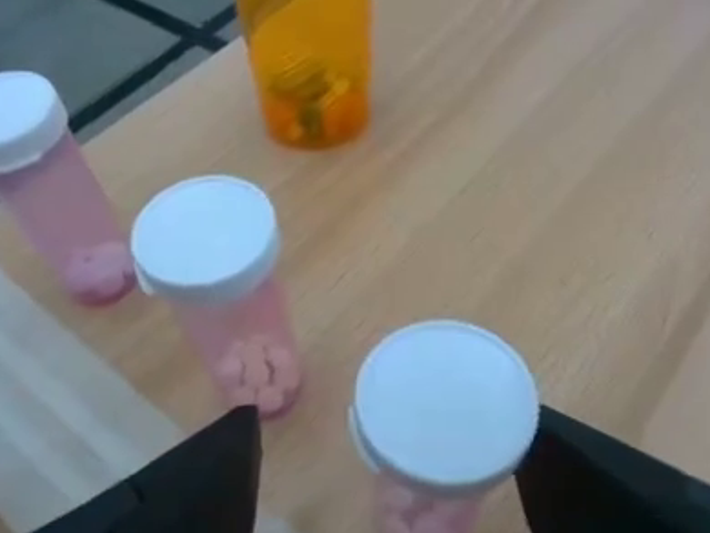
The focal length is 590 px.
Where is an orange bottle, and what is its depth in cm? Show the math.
Pixel: (310, 68)
Edge pixels: (253, 71), (370, 71)
Span in the image = 370 - 253 = 117 px
Real span: about 3.7 cm
Distance from the camera = focal length * real span / span in the image = 590 * 3.7 / 117 = 18.7 cm
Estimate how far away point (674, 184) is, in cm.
18.5
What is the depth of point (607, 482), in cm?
7.5
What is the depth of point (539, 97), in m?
0.21
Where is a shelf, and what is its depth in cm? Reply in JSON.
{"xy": [614, 211], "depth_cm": 18.1}
